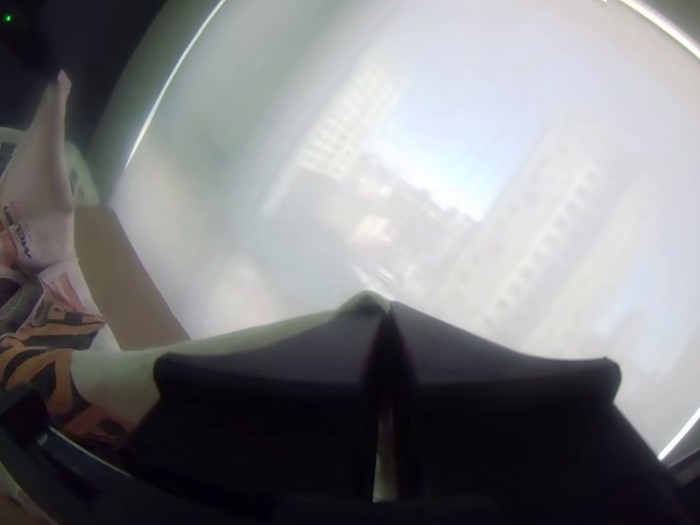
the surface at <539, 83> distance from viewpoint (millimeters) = 526
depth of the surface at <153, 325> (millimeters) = 595
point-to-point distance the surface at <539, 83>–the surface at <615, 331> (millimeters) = 533
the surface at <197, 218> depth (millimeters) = 897
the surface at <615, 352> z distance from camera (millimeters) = 496
